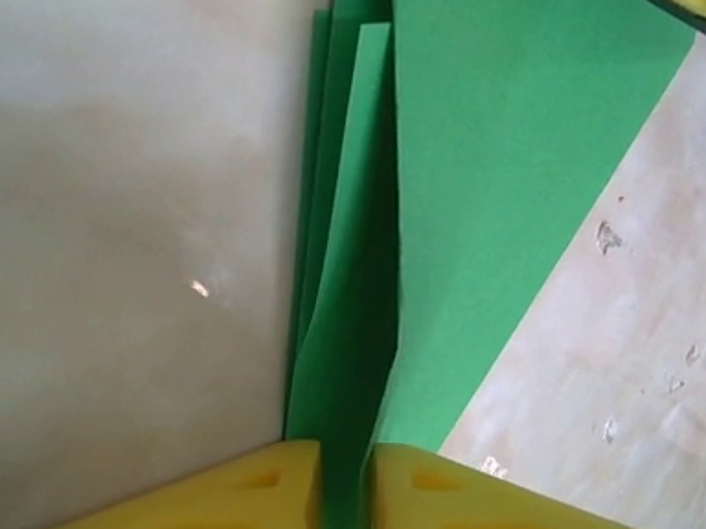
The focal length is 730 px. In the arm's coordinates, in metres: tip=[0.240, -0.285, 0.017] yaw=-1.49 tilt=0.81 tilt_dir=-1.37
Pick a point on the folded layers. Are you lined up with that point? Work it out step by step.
Folded layers: pixel (357, 245)
Spot straight below the gripper: (347, 477)
Offset right in the picture ≈ 0.004 m
Offset up in the picture ≈ 0.031 m
Picture right, in the arm's axes = (cos(yaw), sin(yaw)) = (cos(-1.49), sin(-1.49)) = (0.081, -0.997)
Picture up, in the arm's axes = (-sin(yaw), cos(yaw)) = (0.997, 0.081)
Move = offset right × picture right + offset up × picture up = 0.004 × (0.081, -0.997) + 0.031 × (0.997, 0.081) = (0.031, -0.001) m
Target = tip + move = (0.240, -0.285) + (0.031, -0.001) = (0.271, -0.286) m
Distance to move = √(0.031² + (-0.001)²) = 0.031 m
Lined up (within 0.02 m)? 0.031 ≥ 0.02, so no
